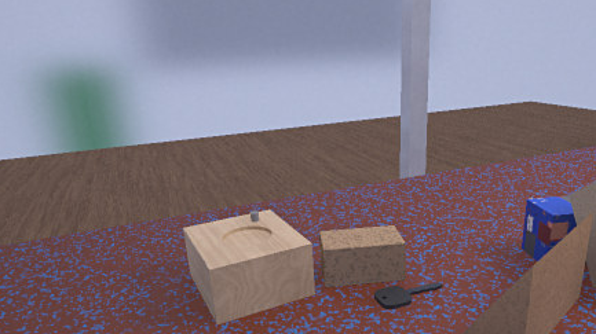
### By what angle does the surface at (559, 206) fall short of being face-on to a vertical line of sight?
approx. 0°

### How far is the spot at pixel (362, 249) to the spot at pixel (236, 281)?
approx. 10.7 centimetres

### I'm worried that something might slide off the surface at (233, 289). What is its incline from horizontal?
approx. 90°

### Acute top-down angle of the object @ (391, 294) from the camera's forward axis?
approx. 74°

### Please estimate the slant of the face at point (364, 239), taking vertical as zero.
approx. 88°

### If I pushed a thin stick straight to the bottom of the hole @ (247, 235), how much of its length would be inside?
approx. 0.3 centimetres

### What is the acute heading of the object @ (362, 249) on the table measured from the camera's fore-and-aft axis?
approx. 88°

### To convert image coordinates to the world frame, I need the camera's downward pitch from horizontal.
approx. 15°

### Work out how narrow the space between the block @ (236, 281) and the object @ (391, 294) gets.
approx. 4.9 centimetres

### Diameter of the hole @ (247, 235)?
approx. 4.1 centimetres

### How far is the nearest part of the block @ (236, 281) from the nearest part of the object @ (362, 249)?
approx. 1.2 centimetres

